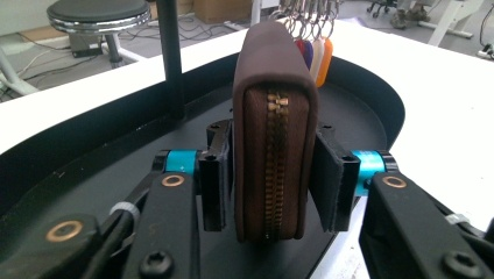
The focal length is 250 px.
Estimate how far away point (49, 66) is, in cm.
154.8
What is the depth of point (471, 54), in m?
2.162
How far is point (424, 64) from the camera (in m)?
0.321
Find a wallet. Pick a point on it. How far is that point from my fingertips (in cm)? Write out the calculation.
Where the fingertips would meet: at (268, 156), depth: about 11.4 cm
Wallet: at (274, 140), depth: about 7.9 cm
Ahead = object depth - fingertip depth = 7.9 - 11.4 = -3.5 cm
Right of the fingertips: about -0.1 cm
Down from the fingertips: about -0.7 cm
Distance = sqrt(ahead^2 + right^2 + down^2) = sqrt((-3.5)^2 + (-0.1)^2 + (-0.7)^2) = 3.6 cm
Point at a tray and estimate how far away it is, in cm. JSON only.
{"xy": [86, 169], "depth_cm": 15.8}
